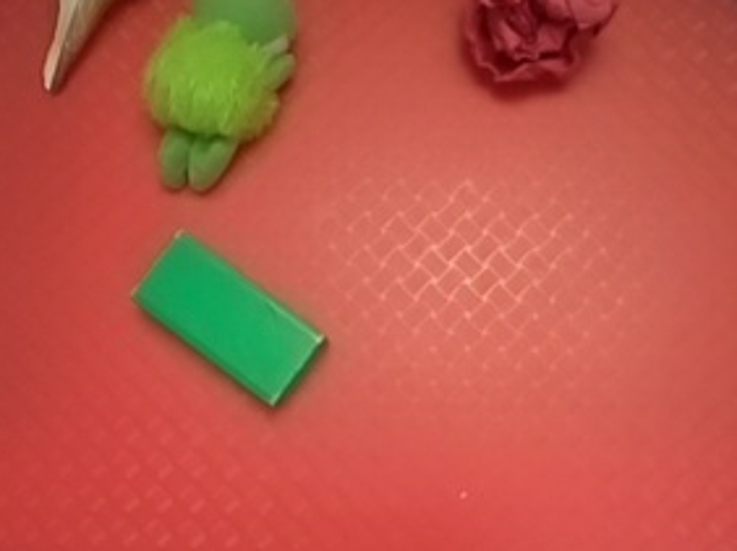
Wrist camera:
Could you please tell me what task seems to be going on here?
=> Possibly picking up small objects
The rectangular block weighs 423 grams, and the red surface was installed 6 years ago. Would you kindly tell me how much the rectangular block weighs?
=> The rectangular block weighs 423 grams.
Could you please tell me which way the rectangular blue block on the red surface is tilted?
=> The rectangular block is green, not blue.
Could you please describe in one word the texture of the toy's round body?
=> Fuzzy
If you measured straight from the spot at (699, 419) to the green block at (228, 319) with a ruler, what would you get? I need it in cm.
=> 16.5 cm
